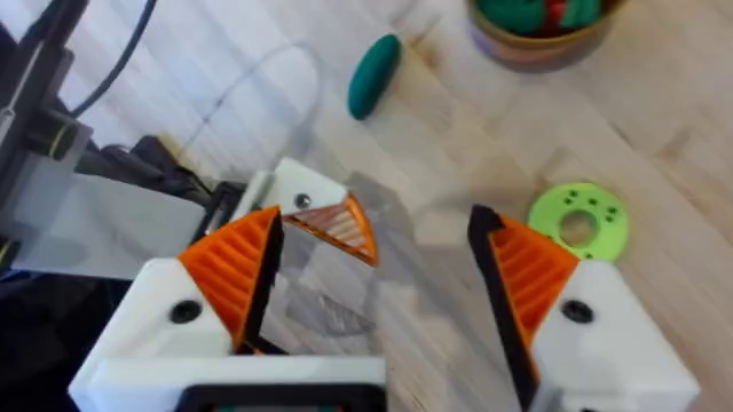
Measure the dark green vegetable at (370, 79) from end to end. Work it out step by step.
Actual size ≈ 9.0 cm
Endpoints: (352, 115), (393, 34)
Apparent size = √((393 - 352)² + (115 - 34)²) = 91 px
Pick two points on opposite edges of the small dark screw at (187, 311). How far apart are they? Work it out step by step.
Actual size ≈ 1.1 cm
Endpoints: (171, 311), (201, 311)
Apparent size = 201 - 171 = 30 px
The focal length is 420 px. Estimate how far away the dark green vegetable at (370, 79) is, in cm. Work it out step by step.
Depth = focal length × actual size / apparent size = 420 × 9.0 / 91 = 41.5 cm
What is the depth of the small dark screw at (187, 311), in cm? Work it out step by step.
Depth = focal length × actual size / apparent size = 420 × 1.1 / 30 = 15.4 cm
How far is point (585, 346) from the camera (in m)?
0.112
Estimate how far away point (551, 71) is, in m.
0.417
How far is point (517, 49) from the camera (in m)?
0.355
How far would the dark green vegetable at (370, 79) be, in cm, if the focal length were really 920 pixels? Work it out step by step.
Depth = focal length × actual size / apparent size = 920 × 9.0 / 91 = 91.0 cm
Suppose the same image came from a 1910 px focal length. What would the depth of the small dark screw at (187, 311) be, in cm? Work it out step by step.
Depth = focal length × actual size / apparent size = 1910 × 1.1 / 30 = 70.0 cm
